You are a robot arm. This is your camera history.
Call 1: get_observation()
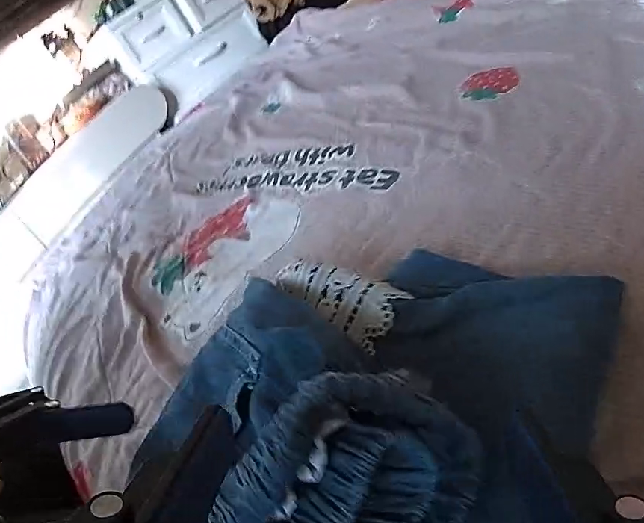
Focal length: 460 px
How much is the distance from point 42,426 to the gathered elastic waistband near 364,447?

172 mm

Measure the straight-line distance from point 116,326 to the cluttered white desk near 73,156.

1103 mm

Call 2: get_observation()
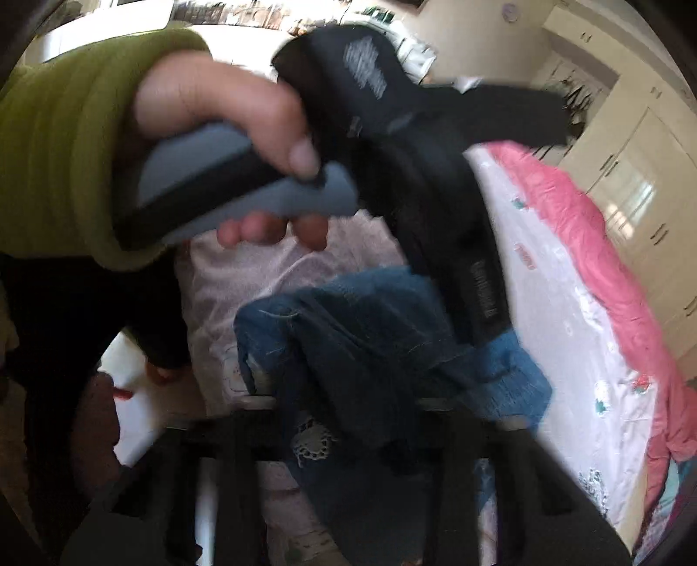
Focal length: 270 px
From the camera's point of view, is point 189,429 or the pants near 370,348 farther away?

The pants near 370,348

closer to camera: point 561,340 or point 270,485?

Point 270,485

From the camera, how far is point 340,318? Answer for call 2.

162 mm

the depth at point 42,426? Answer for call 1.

191 mm

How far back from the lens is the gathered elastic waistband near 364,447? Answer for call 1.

123 mm

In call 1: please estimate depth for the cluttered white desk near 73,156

1237 mm

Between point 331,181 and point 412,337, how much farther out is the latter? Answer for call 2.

79 mm

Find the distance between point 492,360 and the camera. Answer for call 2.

179 mm

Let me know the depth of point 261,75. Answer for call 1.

728 mm

